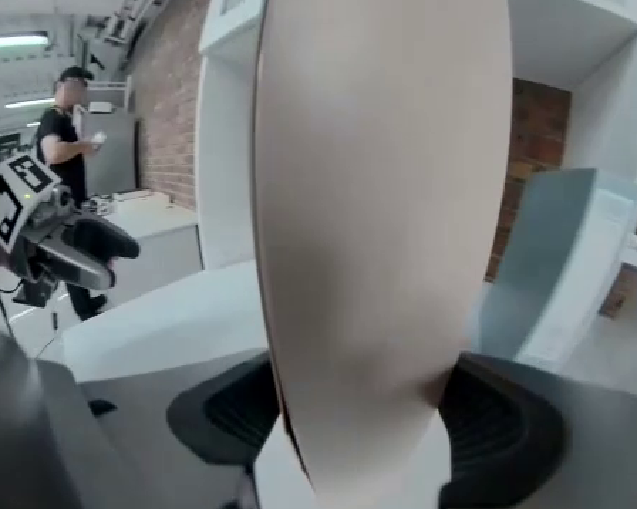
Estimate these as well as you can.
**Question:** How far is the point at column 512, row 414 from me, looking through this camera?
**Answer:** Roughly 0.033 meters from the viewpoint.

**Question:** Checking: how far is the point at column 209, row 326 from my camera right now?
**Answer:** I'd say 0.370 meters.

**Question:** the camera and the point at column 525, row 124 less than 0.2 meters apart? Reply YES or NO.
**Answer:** NO

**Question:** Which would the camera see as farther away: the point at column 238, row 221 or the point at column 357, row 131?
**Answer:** That would be the point at column 238, row 221.

